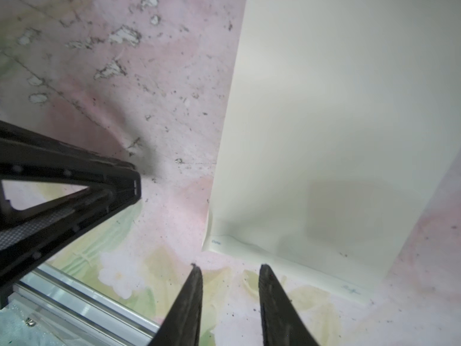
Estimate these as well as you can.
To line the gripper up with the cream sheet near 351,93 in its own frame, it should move 5.1 cm to the right and 7.5 cm up.
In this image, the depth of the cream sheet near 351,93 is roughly 8.5 cm.
